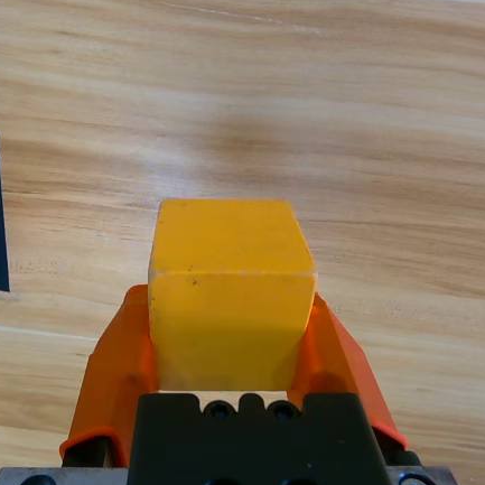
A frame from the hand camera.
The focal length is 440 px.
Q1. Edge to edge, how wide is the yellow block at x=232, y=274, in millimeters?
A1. 39 millimeters

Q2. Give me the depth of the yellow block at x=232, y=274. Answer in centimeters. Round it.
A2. 10 centimeters

